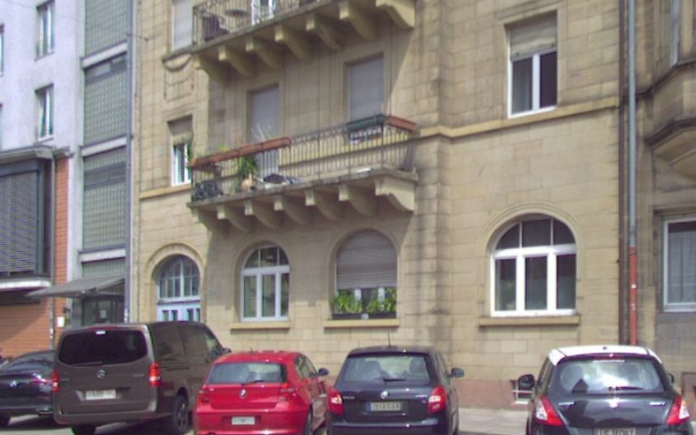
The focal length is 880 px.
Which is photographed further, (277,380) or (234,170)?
(234,170)

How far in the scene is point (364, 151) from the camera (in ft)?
62.2

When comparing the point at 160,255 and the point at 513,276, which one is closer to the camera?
the point at 513,276

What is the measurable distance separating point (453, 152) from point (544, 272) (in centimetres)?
301

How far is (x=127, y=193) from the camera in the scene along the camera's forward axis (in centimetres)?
2595

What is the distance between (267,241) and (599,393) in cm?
1304

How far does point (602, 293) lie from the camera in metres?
15.2

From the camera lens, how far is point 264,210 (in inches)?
802

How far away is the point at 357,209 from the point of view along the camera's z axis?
18402 mm

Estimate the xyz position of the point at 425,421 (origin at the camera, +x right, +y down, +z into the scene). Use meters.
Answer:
(0.95, 2.41, 10.51)

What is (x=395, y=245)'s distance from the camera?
715 inches

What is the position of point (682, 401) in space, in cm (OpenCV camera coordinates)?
(343, 182, 872)

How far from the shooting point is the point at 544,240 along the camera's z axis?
55.6ft

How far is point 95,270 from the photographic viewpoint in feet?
92.0

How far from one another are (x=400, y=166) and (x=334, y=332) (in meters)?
3.80

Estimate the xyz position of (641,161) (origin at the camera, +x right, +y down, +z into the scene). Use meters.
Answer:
(5.00, -0.92, 14.96)

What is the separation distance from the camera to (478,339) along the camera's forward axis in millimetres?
16897

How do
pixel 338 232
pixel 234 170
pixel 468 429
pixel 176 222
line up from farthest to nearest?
pixel 176 222, pixel 234 170, pixel 338 232, pixel 468 429

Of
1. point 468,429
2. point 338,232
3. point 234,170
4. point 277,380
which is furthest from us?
point 234,170

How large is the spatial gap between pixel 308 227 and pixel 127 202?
316 inches

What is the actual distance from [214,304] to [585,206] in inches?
405

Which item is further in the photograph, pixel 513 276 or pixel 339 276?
pixel 339 276

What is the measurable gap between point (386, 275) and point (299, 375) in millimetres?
5862
